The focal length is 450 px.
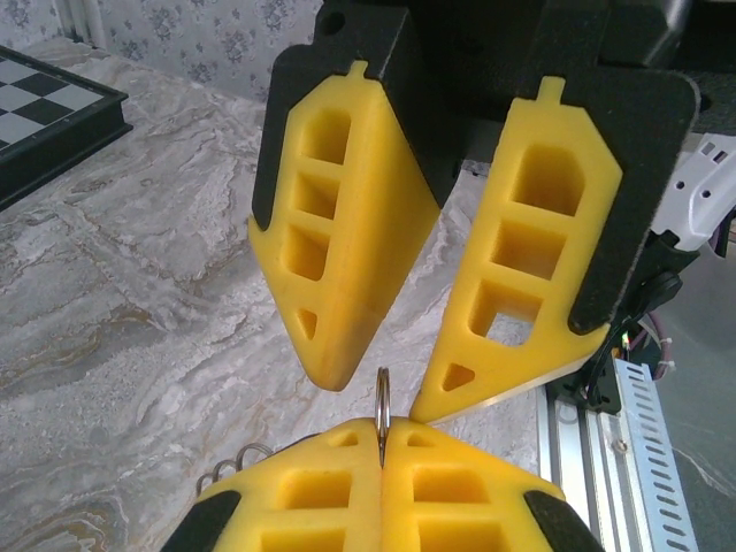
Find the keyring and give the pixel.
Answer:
[382,397]

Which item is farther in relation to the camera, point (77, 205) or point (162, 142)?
point (162, 142)

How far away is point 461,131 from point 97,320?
34.7cm

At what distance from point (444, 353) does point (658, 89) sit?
0.176 feet

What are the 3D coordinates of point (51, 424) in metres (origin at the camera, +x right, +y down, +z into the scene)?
(-0.216, 0.100, 0.300)

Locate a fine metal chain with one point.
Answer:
(236, 462)

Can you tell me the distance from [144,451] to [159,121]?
0.42 metres

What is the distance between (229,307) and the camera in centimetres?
39.8

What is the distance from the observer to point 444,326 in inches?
3.23

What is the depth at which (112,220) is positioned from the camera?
1.423ft

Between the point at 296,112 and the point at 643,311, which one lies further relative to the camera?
the point at 643,311

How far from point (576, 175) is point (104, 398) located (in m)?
0.35

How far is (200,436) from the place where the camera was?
0.32 metres

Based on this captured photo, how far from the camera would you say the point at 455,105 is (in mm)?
117

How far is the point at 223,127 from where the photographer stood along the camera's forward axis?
584mm

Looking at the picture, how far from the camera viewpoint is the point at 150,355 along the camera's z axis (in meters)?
0.35

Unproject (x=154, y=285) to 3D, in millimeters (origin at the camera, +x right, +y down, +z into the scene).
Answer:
(-192, 8, 394)

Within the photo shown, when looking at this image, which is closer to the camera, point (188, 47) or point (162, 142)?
point (162, 142)

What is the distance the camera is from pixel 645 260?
0.36 meters
